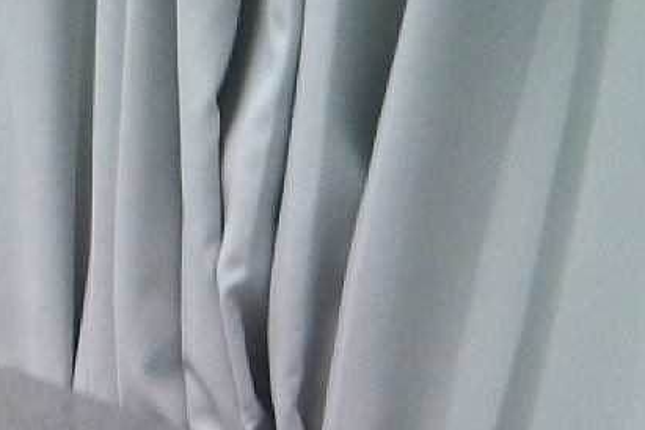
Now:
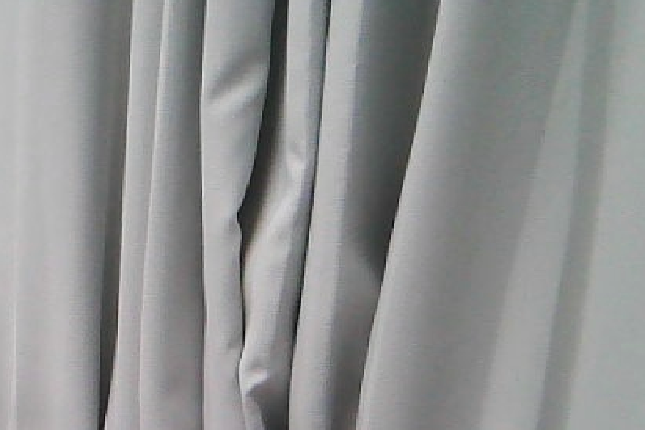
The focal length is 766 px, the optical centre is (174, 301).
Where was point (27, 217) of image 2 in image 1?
out of view
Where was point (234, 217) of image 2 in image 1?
[213, 99]
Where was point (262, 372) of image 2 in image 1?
[241, 269]
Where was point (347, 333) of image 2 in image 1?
[331, 226]
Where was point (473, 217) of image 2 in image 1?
[470, 95]
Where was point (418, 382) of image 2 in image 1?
[405, 276]
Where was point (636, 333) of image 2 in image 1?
[639, 219]
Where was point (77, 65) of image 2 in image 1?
out of view
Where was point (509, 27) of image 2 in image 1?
out of view
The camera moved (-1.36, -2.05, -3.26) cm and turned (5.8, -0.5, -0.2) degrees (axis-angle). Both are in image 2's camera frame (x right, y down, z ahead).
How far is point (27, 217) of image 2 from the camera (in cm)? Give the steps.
Same point in image 1: out of view, so can't triangulate
Depth ≈ 69.3 cm
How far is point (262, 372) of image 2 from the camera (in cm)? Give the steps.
Same point in image 1: (241, 269)
Lens distortion: small
Corrected for the turn = (241, 269) rotated by (-5.8, 0.5, 0.2) degrees = (248, 347)
Disparity in y = 347 - 372 = -25 px
Pixels from centre = 347 - 301 = 46 px
Depth = (focal length × move down - pixels from centre × move ahead) / disparity = (766 × (-2.05) - 46 × (-3.26)) / (-25) = (-1570.3 - (-149.96)) / (-25) = -1420.34 / (-25) = 56.8 cm
